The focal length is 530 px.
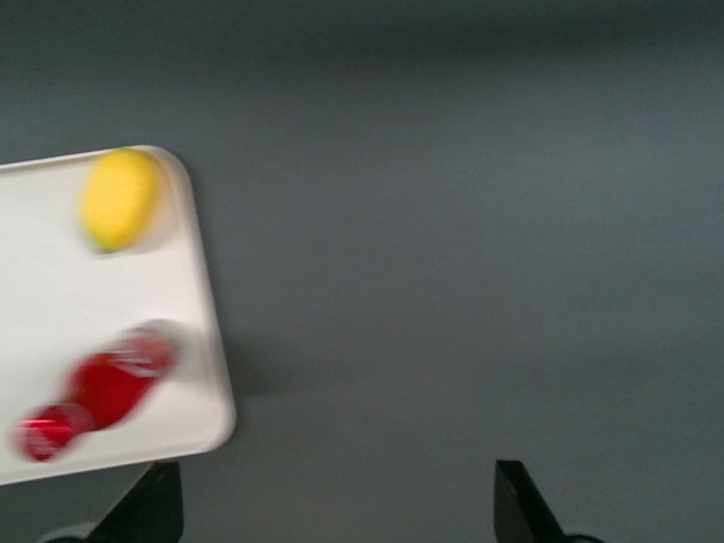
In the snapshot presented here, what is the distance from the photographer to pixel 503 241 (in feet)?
1.52

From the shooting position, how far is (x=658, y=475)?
50.0 centimetres

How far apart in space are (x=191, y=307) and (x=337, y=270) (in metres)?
0.13

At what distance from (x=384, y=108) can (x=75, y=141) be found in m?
0.25

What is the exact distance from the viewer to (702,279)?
18.88 inches

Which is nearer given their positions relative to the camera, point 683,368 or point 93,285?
point 93,285

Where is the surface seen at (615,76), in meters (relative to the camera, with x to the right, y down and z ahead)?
(0.217, -0.167, 0.456)

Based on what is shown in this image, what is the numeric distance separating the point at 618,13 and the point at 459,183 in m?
0.20

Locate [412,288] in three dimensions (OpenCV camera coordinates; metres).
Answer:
(0.044, 0.015, 0.463)

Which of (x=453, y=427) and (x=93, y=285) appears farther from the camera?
(x=453, y=427)

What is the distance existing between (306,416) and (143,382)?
14.8cm

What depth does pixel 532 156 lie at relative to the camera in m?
0.46

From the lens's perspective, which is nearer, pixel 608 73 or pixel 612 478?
pixel 608 73

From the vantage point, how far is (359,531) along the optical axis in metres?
0.49

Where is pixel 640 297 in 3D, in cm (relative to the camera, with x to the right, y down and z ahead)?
(25.2, 2.4, 47.7)

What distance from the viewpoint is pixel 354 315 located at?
0.46 meters

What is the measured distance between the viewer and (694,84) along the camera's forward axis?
46.1 centimetres

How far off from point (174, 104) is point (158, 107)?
13 millimetres

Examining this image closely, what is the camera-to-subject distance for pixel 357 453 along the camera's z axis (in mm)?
478

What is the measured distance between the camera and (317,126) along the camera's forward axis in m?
0.44

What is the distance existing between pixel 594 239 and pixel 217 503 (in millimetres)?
412
